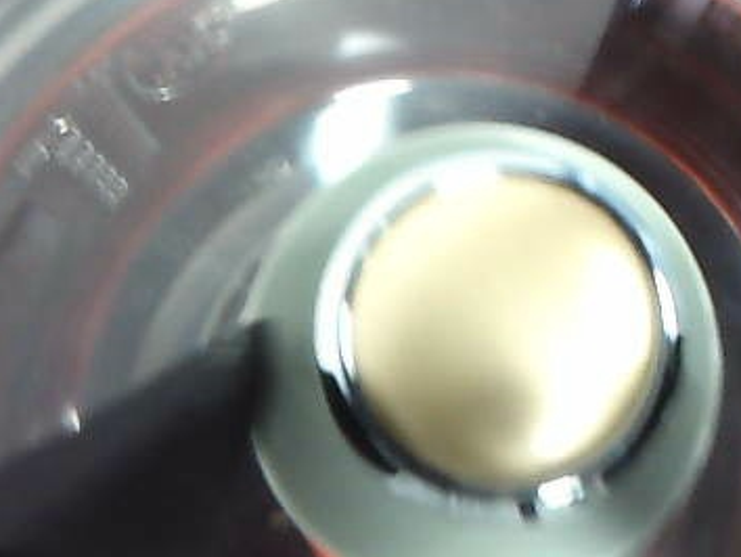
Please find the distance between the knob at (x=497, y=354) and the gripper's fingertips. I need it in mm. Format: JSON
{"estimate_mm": 12}
